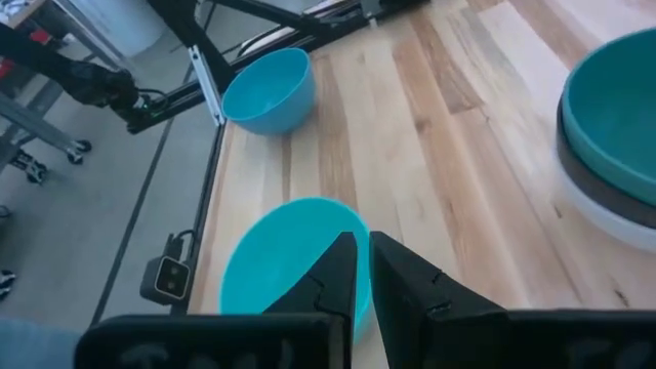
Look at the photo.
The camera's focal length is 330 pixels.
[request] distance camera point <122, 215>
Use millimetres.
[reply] 2213 mm.
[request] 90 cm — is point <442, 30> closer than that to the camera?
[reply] Yes.
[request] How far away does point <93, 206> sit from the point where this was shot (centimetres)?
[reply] 246.1 cm.
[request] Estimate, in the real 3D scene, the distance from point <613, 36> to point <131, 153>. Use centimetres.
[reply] 300.2 cm.
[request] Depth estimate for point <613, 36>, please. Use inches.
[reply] 14.4 in.
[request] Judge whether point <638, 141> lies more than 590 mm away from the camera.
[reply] No.
